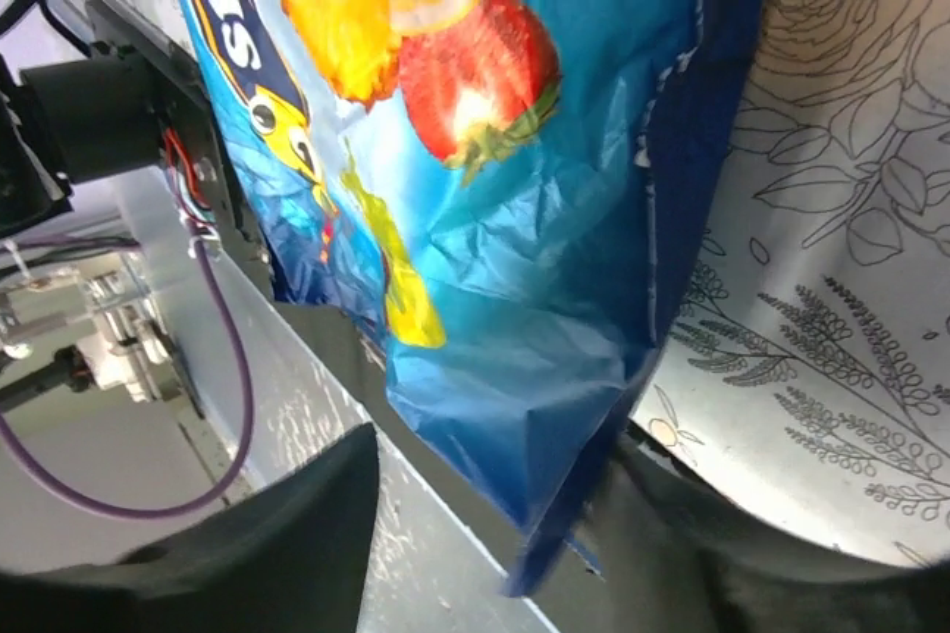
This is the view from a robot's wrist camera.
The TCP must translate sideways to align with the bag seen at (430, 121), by 9 mm to the left.
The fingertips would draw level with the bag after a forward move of 21 mm.
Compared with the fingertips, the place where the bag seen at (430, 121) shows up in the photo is higher.
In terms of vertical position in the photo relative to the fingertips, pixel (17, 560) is further down.
